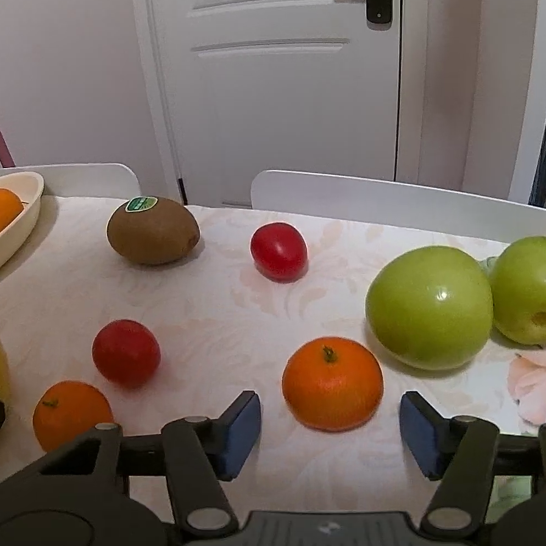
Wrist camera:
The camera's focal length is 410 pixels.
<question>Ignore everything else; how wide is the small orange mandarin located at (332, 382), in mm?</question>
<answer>~39 mm</answer>
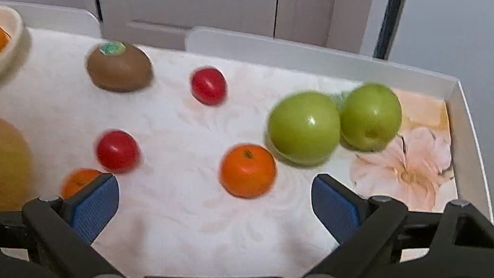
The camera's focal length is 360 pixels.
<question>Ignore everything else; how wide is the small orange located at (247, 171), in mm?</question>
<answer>~39 mm</answer>
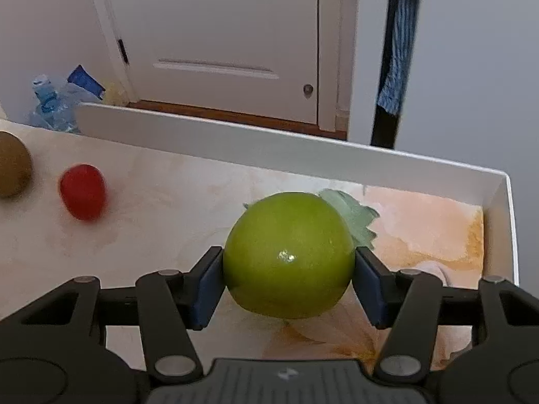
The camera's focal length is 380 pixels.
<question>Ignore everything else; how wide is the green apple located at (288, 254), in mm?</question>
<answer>~43 mm</answer>
